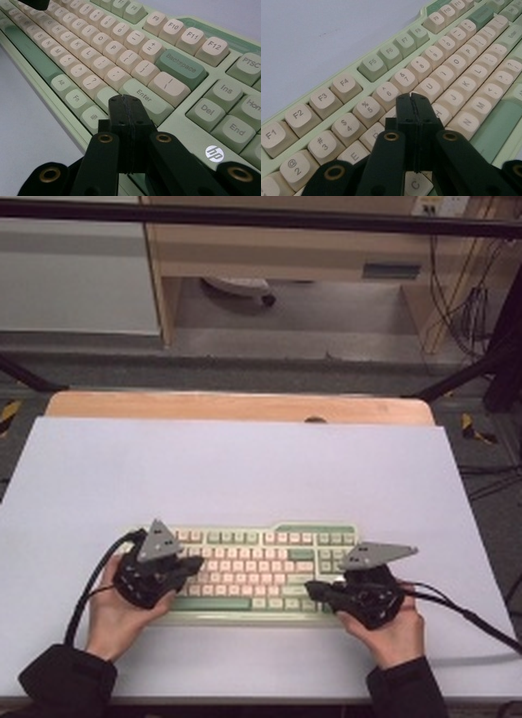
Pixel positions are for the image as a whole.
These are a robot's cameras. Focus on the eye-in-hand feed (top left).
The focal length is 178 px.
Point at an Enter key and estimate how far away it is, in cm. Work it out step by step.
Location: (146, 98)
Edge pixels: (126, 82), (166, 117)
Span in pixels = sqrt((166 - 126)^2 + (117 - 82)^2) = 53 px
Physical span: about 4.0 cm
Depth = focal length * physical span / span in pixels = 178 * 4.0 / 53 = 13.4 cm
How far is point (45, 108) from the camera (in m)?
0.178
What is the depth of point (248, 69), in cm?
11.9
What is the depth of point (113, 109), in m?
0.089
